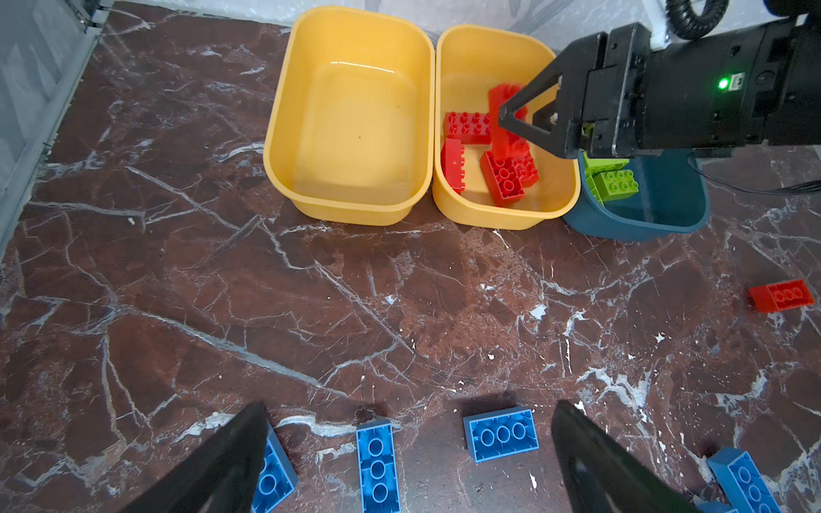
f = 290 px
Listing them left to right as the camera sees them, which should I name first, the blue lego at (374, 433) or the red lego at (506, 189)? The blue lego.
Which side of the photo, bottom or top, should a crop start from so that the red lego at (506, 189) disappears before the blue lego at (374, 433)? Top.
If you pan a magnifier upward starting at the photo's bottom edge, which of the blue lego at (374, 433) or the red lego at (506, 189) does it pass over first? The blue lego.
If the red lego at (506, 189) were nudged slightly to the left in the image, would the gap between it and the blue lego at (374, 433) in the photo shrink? Yes.
